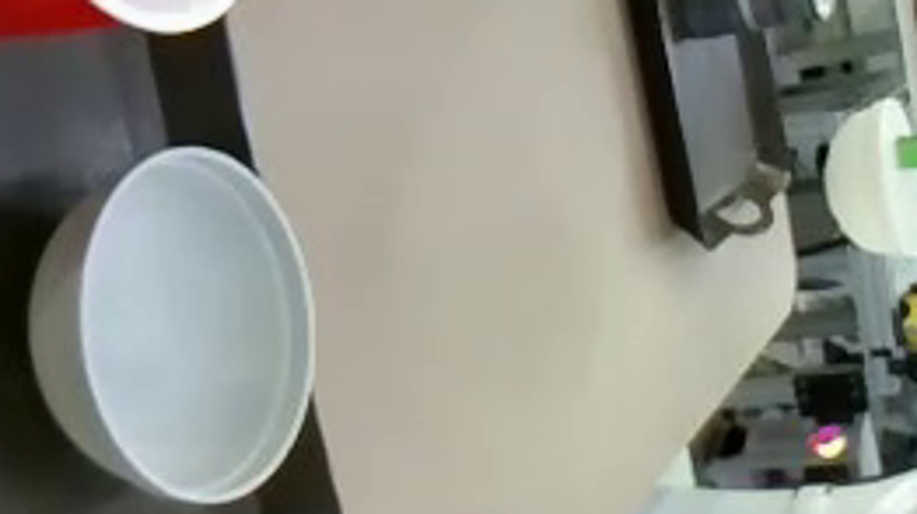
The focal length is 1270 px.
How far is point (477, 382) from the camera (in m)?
0.659
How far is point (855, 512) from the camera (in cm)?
109.7
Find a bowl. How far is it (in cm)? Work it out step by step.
Position in the image: (173, 333)
Opposite edges: (171, 152), (171, 498)
Apparent size = 498 − 152 = 346 px
Actual size ≈ 11.1 cm
Distance = focal length × actual size / apparent size = 1270 × 11.1 / 346 = 40.7 cm
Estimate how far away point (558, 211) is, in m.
0.775
